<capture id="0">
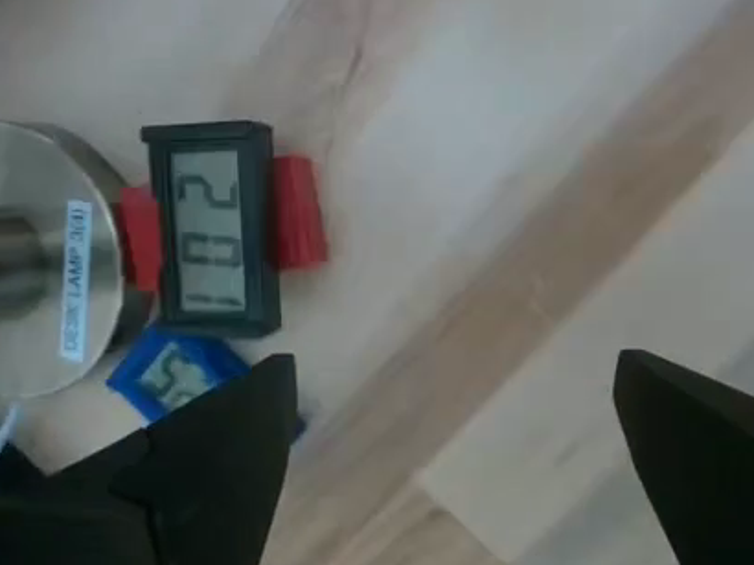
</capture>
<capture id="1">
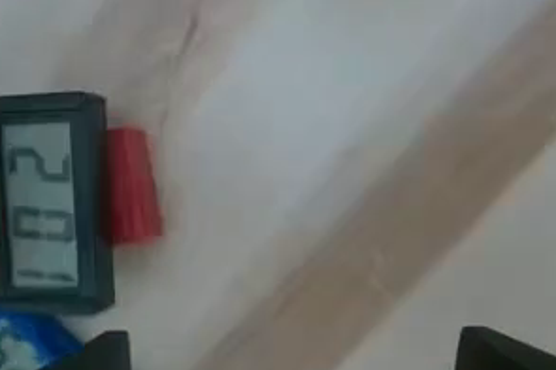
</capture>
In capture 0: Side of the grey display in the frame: left.
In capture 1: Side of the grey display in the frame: left.
